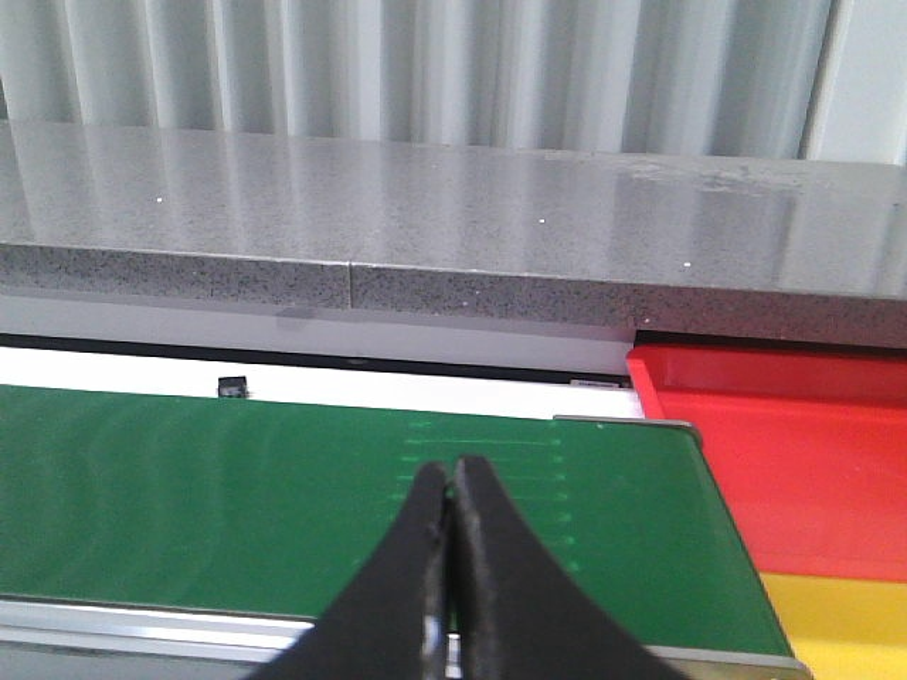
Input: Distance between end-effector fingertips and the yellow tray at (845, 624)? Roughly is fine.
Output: 31 centimeters from the fingertips.
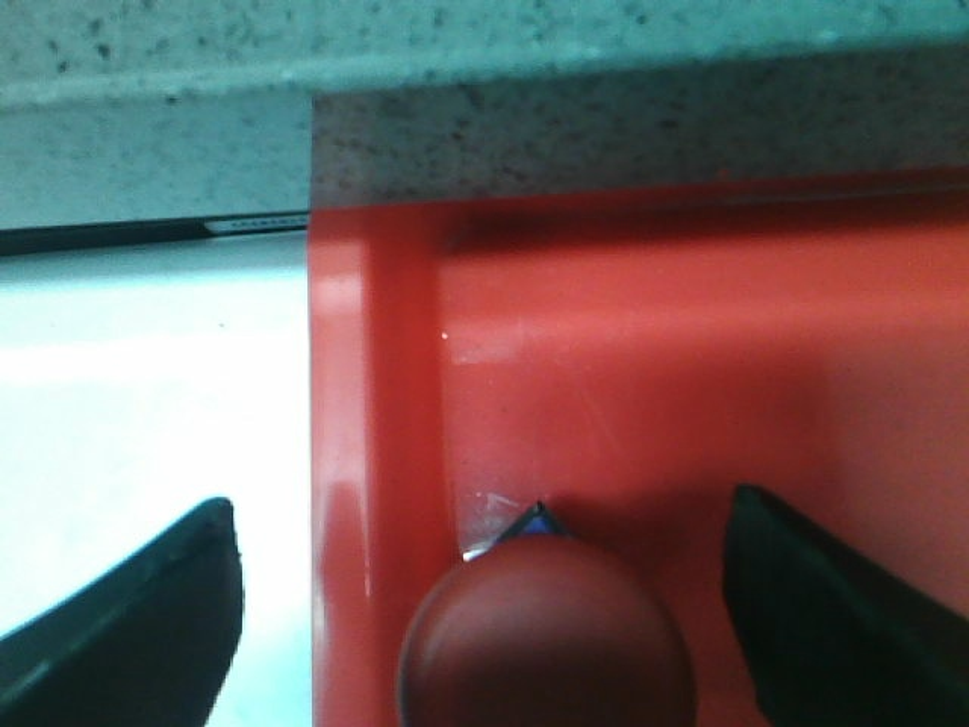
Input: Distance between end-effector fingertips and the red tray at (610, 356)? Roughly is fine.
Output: 8 centimeters from the fingertips.
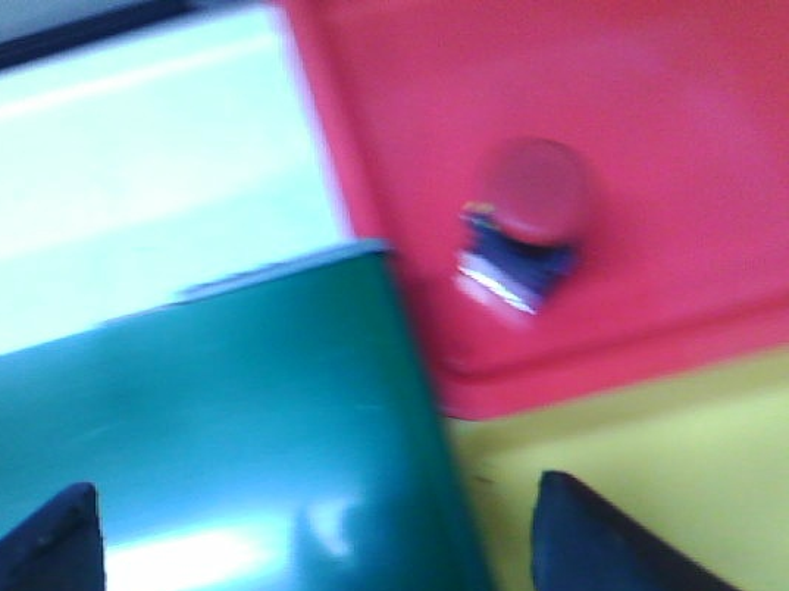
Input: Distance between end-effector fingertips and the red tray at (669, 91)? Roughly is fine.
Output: 31 centimeters from the fingertips.
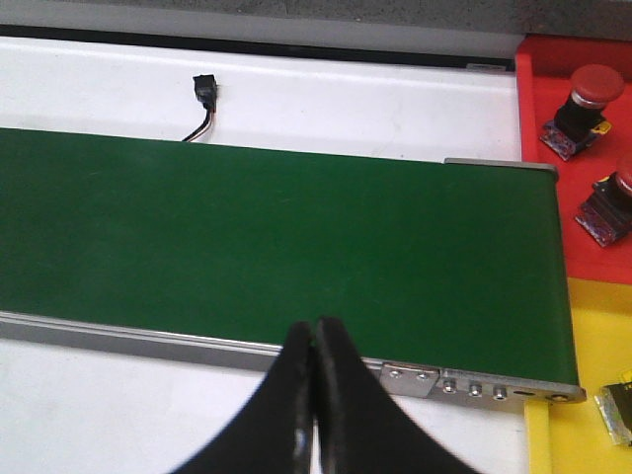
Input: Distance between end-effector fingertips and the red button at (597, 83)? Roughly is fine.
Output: 37 centimeters from the fingertips.
